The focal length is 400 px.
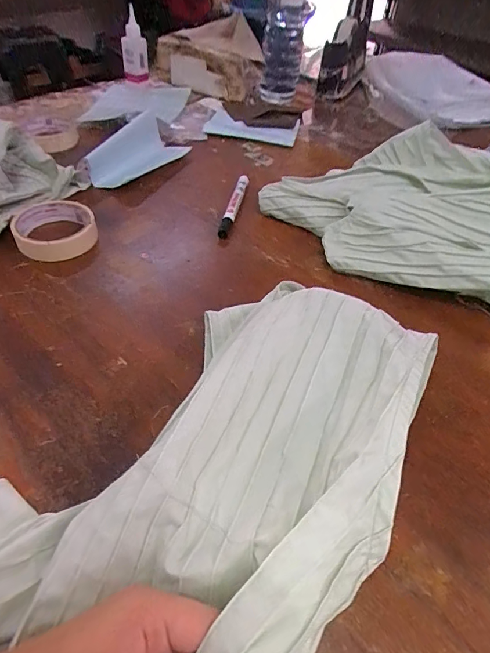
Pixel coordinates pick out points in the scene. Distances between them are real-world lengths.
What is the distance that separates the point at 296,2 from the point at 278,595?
0.838 m

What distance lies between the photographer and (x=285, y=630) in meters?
0.172

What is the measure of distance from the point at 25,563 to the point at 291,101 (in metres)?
0.883

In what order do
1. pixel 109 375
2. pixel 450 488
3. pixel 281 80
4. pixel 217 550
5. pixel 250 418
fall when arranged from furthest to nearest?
1. pixel 281 80
2. pixel 109 375
3. pixel 450 488
4. pixel 250 418
5. pixel 217 550

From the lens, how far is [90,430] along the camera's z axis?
0.319m

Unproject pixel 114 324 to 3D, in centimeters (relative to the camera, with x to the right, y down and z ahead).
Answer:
(-13.0, -0.2, 39.8)

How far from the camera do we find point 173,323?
0.404m

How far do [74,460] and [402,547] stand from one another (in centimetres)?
24.3

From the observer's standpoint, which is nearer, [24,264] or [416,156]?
[24,264]

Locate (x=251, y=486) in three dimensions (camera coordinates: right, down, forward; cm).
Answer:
(0.4, 9.6, 24.1)

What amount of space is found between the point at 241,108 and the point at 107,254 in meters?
0.423

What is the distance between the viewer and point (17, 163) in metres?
0.529

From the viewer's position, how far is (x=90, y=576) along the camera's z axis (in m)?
0.208

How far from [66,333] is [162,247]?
160 mm

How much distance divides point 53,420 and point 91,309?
0.127 meters

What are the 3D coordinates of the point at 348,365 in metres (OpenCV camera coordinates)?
(0.078, 0.029, 0.302)

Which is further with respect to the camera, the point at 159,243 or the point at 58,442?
the point at 159,243

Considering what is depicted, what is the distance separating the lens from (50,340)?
0.374 metres

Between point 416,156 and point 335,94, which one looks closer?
point 416,156

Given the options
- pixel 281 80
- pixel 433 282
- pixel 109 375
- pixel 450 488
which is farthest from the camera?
pixel 281 80

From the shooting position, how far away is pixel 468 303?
1.428ft

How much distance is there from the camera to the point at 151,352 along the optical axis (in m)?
0.380

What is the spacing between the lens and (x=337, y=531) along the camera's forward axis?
194 millimetres
